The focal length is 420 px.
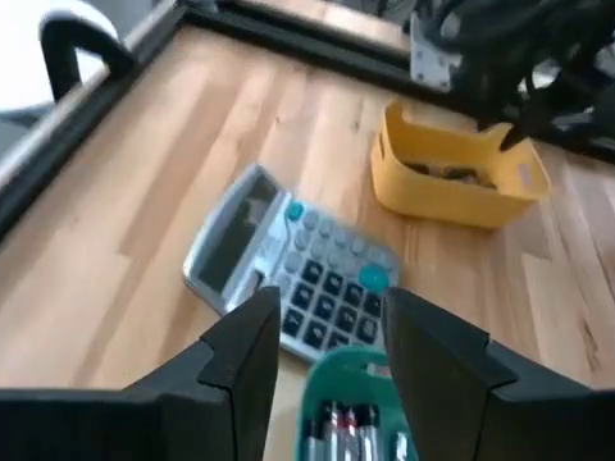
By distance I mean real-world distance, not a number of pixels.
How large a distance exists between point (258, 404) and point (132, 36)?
0.468m

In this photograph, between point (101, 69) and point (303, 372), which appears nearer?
point (303, 372)

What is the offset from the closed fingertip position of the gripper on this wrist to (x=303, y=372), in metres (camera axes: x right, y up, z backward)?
(-0.011, -0.076, -0.171)

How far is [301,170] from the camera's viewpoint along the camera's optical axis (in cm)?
39.9

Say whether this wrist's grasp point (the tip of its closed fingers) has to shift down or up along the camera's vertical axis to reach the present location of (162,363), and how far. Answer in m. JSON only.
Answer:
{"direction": "down", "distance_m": 0.064}

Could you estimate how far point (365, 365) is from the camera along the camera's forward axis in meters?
0.242

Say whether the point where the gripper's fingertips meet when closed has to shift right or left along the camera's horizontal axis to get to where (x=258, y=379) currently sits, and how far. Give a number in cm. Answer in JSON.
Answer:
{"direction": "left", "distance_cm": 1.7}

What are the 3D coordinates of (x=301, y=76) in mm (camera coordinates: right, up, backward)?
(-7, 186, -499)

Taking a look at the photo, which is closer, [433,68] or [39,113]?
[433,68]

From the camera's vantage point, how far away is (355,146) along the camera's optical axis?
442mm

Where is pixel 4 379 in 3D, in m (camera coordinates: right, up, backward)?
(-0.175, -0.086, -0.233)

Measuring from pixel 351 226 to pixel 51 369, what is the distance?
24.7 cm

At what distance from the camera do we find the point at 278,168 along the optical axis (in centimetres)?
39.4

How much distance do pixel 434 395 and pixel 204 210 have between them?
0.291 m

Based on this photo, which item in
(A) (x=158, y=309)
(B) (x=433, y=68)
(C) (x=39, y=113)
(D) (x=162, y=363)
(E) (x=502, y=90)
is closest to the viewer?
(D) (x=162, y=363)

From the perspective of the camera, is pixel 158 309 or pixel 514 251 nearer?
pixel 158 309

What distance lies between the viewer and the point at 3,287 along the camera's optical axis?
0.866 feet

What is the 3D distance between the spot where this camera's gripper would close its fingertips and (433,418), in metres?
0.039

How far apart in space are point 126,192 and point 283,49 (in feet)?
0.952

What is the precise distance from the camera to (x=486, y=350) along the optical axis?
7.1cm

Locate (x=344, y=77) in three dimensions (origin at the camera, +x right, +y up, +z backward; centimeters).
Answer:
(4.5, 19.1, -52.0)

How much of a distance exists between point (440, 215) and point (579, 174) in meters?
0.252

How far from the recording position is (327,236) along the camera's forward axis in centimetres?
32.7

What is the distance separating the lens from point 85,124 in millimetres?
356

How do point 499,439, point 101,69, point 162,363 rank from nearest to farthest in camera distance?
point 499,439, point 162,363, point 101,69

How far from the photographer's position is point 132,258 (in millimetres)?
300
